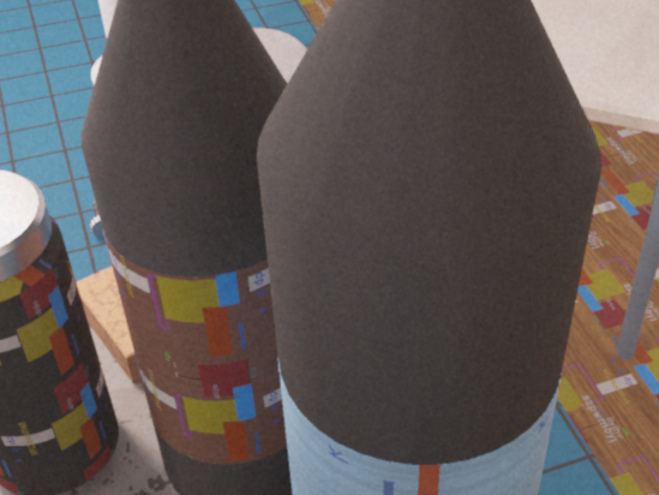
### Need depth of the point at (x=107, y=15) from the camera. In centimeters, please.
Roughly 61.4 cm.

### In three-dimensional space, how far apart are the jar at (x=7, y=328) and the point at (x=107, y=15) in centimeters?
I get 29.7 cm.

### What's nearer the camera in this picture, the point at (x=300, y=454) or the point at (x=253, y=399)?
The point at (x=300, y=454) is closer.

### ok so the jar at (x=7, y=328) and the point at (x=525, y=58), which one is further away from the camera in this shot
The jar at (x=7, y=328) is further away.

